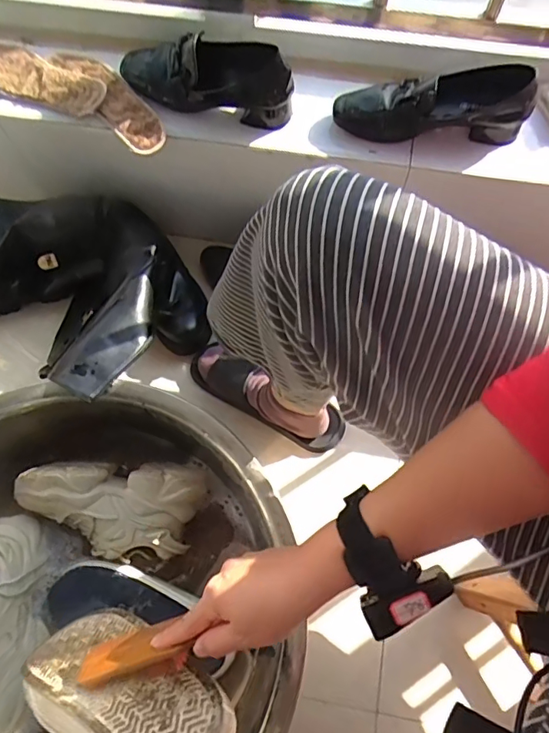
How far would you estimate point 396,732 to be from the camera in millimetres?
672

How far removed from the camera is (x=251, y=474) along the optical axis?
2.036 ft

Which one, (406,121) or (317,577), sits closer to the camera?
(317,577)

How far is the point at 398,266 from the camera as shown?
0.334 meters

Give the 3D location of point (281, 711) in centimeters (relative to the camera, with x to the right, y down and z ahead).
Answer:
(0.7, 36.8, 53.6)

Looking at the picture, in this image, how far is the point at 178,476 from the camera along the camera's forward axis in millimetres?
679

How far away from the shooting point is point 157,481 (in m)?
0.674

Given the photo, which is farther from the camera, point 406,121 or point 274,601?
point 406,121

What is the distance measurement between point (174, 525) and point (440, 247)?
0.526 metres

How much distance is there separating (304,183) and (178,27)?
60.4 cm

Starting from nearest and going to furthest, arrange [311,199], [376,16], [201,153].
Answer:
1. [311,199]
2. [376,16]
3. [201,153]

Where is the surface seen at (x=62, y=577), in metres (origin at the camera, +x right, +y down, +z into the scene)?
(-0.294, 0.291, 0.696)

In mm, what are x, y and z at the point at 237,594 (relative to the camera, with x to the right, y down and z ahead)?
(-28, 174, 385)

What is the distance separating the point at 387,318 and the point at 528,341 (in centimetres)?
10.0

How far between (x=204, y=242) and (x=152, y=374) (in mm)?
279

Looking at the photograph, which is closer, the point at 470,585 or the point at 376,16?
the point at 376,16

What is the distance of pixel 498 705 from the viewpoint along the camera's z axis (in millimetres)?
679

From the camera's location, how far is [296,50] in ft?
2.462

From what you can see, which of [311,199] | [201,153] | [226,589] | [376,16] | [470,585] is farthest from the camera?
[201,153]

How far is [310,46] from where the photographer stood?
2.439 feet

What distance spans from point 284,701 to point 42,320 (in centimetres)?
70.9

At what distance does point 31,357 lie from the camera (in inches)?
34.32

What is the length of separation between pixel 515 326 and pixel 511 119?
0.454m
